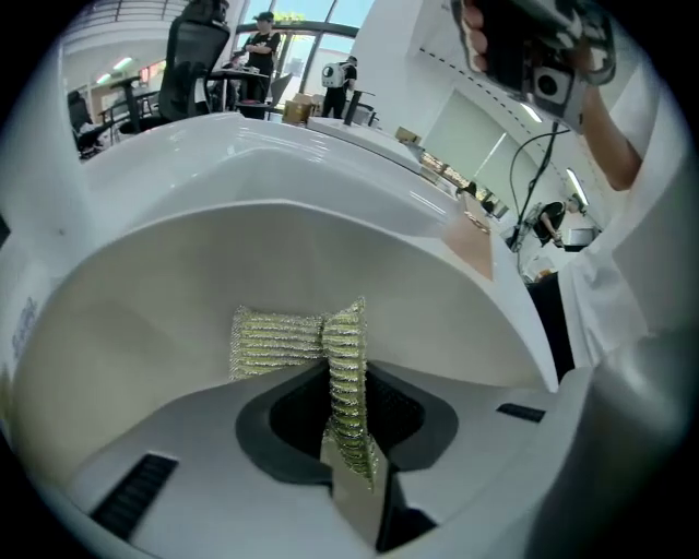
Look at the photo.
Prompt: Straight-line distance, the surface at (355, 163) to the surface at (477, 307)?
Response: 191 millimetres

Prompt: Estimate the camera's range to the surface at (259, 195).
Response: 149 millimetres

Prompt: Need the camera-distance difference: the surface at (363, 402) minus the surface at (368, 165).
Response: -92 millimetres

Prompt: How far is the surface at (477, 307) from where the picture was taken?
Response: 87 millimetres

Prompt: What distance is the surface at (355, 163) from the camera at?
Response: 170 millimetres

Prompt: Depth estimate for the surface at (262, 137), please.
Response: 152 millimetres

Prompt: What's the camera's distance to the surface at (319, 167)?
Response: 160 millimetres

